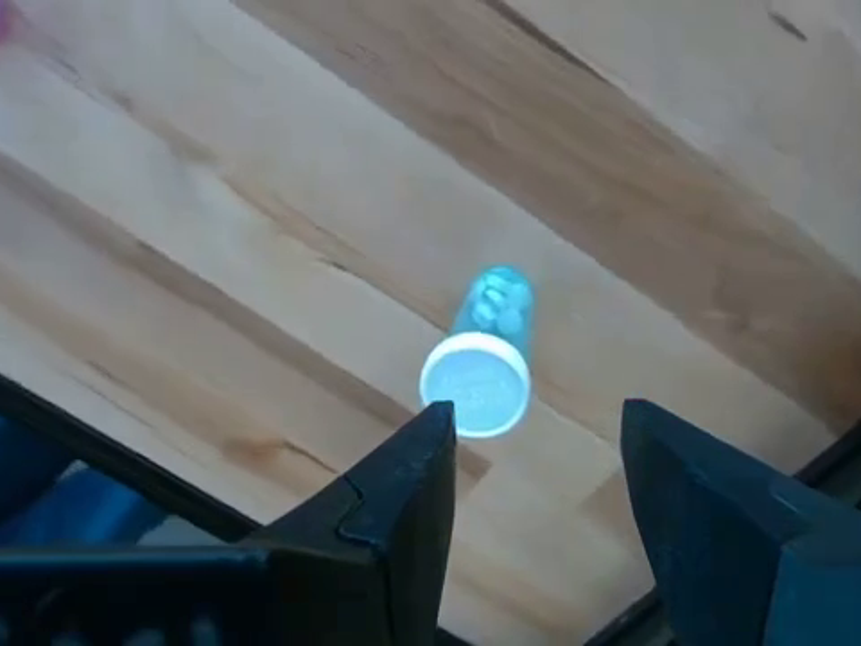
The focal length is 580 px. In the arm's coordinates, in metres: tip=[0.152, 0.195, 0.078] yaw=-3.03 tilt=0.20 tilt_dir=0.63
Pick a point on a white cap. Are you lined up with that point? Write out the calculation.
White cap: at (474, 374)
Where the gripper would land: (575, 263)
Offset right in the image ~ -0.020 m
Offset up in the image ~ -0.007 m
Image right, in the arm's axes = (cos(yaw), sin(yaw)) = (cos(-3.03), sin(-3.03)) = (-0.994, -0.111)
Image up, in the arm's axes = (-sin(yaw), cos(yaw)) = (0.111, -0.994)
Move = offset right * image right + offset up * image up = -0.020 * (-0.994, -0.111) + (-0.007) * (0.111, -0.994) = (0.019, 0.009) m
New position = tip + move = (0.152, 0.195) + (0.019, 0.009) = (0.171, 0.204) m
Length of the move = sqrt(0.019**2 + 0.009**2) = 0.021 m
Lined up (within 0.02 m)? 0.021 >= 0.02, so no
